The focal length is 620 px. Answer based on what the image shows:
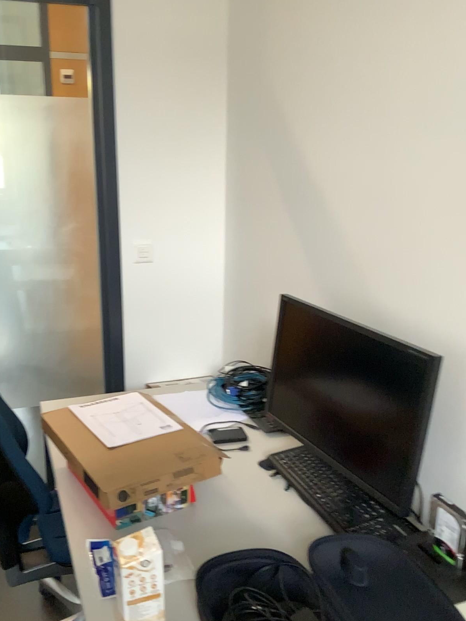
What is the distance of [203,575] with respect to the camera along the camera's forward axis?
1.14 meters

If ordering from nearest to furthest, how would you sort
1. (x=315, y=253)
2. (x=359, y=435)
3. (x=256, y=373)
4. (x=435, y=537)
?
(x=435, y=537) → (x=359, y=435) → (x=315, y=253) → (x=256, y=373)

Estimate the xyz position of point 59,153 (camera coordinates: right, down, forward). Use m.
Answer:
(-0.67, -0.61, 2.40)

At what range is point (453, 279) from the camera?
133 cm

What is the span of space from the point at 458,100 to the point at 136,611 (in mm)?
1148

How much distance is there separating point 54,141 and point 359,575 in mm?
1895

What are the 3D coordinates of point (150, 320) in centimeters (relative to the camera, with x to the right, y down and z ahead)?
(-34, 4, 259)

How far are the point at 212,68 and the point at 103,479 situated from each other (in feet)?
5.55

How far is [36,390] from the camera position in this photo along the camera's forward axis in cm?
259

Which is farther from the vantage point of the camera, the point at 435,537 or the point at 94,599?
the point at 435,537

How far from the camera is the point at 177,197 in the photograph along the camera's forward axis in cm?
249

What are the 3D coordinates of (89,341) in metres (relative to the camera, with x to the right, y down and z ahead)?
(-0.61, 0.13, 2.63)

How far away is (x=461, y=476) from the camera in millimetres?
1358

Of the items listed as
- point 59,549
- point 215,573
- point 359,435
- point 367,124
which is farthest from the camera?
point 59,549

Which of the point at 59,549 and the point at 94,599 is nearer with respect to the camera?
the point at 94,599

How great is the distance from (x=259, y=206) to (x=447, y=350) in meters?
1.06

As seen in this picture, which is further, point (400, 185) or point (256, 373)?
point (256, 373)

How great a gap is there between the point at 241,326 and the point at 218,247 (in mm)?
360

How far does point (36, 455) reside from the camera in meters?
2.06

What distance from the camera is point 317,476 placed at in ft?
5.31

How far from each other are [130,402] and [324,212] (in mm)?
781

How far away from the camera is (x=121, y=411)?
5.50 ft

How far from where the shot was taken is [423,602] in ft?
3.83
